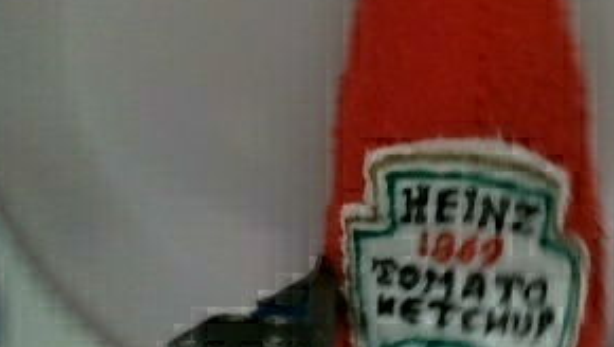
Question: Report the depth value at pixel (189, 187).
Answer: 18.6 cm

Question: Tell me if pixel (11, 265) is farther away than pixel (583, 312).
Answer: yes

Question: How far away from the viewer does pixel (373, 244) sit?
Answer: 15.6 cm

Question: Depth-wise, which is further back, pixel (9, 329) or pixel (267, 333)?
Answer: pixel (9, 329)

Question: how far away is pixel (193, 149) from the camera in this shot
Answer: 18.6 cm

Question: What is the true 3D distance from pixel (11, 265) to pixel (267, 333)?
Answer: 10.1 cm

